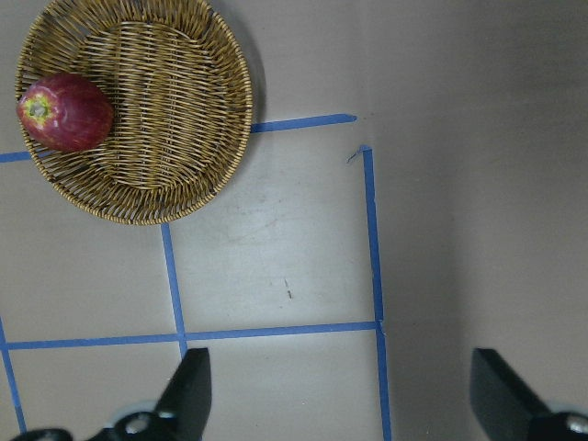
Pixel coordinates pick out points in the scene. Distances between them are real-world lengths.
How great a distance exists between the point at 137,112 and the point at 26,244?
21.6cm

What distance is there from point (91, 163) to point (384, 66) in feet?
1.111

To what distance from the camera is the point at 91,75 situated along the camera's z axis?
0.459 metres

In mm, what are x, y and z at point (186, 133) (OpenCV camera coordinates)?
(-122, -94, 464)

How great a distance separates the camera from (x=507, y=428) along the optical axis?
0.119 metres

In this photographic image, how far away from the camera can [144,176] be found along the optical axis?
18.79 inches

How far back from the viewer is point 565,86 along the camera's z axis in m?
0.433

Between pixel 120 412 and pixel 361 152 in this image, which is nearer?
pixel 361 152

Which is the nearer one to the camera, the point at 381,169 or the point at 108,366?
the point at 381,169

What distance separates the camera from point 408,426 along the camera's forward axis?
1.666 ft

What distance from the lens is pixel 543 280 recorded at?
466 millimetres

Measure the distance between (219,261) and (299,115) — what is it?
0.621ft

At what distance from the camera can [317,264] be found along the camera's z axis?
1.589ft

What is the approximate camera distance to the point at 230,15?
1.471 feet

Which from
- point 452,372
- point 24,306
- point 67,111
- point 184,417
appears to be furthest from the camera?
point 24,306

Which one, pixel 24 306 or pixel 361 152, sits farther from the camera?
pixel 24 306

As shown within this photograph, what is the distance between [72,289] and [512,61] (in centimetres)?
55.8

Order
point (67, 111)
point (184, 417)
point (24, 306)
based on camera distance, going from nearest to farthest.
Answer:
point (184, 417)
point (67, 111)
point (24, 306)

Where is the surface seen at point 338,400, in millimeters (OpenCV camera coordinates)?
(48, 217, 510)

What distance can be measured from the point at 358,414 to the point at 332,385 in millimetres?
49

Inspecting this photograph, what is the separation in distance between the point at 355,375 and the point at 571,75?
0.399 m

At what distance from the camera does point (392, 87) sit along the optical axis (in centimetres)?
44.7

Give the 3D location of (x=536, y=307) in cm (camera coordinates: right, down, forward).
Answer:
(26.5, 9.7, 47.1)
